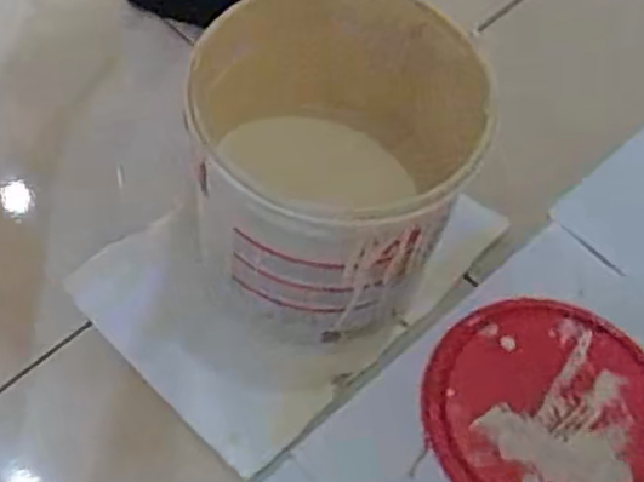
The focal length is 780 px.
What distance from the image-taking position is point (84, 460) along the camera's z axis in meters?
0.510

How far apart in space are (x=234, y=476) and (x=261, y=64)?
333 millimetres

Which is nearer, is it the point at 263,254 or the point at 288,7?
the point at 263,254

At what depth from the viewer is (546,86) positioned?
808mm

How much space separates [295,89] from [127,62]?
163mm

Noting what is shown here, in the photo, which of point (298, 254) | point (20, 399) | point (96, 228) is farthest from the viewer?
point (96, 228)

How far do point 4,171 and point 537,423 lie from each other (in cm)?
45.5

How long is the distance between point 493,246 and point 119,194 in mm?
296

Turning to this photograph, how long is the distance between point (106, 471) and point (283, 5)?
380 mm

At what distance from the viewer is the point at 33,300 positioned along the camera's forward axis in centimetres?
56.3

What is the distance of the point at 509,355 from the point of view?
0.573m

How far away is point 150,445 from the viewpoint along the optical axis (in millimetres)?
515

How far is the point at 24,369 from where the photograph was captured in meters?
0.535

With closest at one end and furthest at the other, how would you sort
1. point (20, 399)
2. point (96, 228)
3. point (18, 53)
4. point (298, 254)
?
point (298, 254), point (20, 399), point (96, 228), point (18, 53)

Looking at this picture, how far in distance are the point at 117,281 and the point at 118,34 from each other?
25.3 cm

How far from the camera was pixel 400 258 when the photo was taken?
0.480 m

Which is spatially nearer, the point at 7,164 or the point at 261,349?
the point at 261,349

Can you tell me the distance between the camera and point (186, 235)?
1.931 feet

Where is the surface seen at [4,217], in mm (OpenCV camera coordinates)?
(-253, -19, 602)

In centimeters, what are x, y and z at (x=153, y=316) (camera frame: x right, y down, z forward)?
(-12.4, 5.6, 55.7)

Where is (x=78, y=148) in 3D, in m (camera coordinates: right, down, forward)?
(-0.205, -0.077, 0.643)

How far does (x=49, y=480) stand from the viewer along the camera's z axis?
1.640ft

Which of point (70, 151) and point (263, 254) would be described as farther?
point (70, 151)
